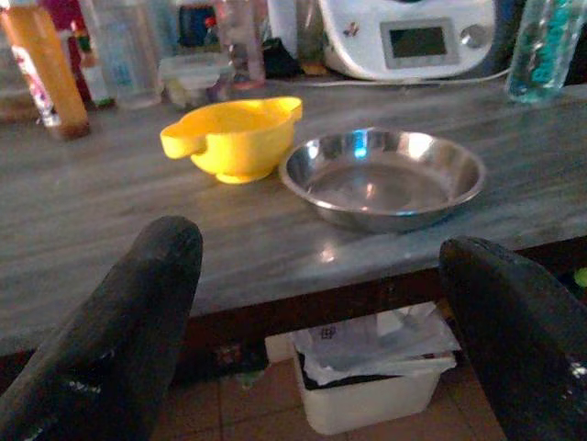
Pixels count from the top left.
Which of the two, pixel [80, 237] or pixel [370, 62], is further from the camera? Pixel [370, 62].
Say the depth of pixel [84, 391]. 5.4 cm.
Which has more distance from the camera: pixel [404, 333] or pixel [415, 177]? Pixel [404, 333].
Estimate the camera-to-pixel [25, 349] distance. 21.1 cm.
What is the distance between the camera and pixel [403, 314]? 76.9 cm.
